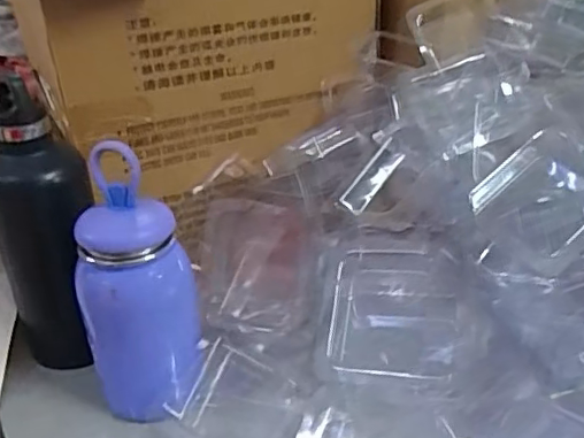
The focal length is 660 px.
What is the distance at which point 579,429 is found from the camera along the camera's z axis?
39.2cm

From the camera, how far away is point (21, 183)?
1.531 feet

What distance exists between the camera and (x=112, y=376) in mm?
464

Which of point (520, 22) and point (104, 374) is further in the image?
point (520, 22)

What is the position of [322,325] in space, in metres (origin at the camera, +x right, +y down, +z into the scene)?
(0.023, 0.076, 0.458)

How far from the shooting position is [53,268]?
497mm

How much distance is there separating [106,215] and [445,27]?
0.34 m

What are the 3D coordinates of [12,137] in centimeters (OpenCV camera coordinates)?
(-18.7, -5.4, 46.5)

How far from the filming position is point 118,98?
53.8 cm

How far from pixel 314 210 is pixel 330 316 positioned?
124 mm

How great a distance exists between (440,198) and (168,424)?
0.26 meters

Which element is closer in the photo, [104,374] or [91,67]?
[104,374]

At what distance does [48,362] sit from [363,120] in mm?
326

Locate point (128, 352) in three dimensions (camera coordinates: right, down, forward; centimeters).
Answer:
(-11.1, 9.3, 45.8)

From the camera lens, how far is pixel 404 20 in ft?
1.81

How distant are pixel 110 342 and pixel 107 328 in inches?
0.45

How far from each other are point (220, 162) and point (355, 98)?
0.14m

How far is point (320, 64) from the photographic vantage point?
60.5cm

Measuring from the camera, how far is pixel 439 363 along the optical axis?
0.43m

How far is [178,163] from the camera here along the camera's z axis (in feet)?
1.92
